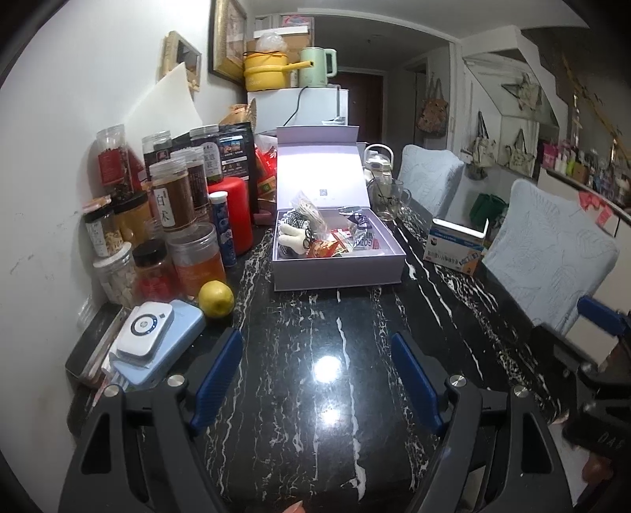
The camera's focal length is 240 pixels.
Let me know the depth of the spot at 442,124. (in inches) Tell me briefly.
Approximately 69.9 inches.
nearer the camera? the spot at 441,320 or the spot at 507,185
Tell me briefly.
Should be the spot at 441,320.
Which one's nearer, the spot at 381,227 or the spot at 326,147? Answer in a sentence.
The spot at 381,227 is closer to the camera.
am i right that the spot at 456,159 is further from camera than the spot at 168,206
yes
